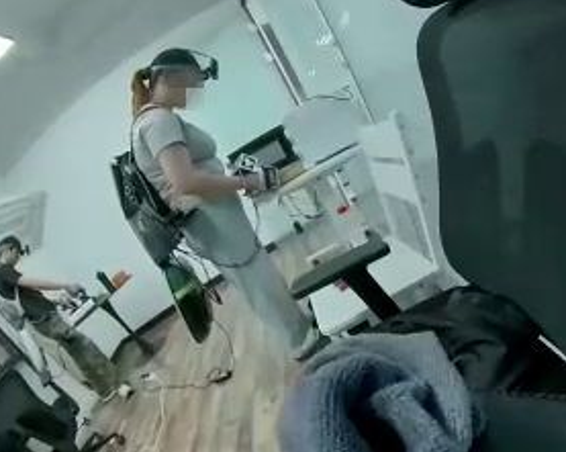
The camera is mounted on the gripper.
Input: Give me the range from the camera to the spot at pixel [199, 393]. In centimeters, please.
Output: 171.9 cm
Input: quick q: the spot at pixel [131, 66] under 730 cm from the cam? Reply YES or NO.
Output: YES
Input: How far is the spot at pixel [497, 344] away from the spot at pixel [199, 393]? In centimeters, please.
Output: 180.1 cm
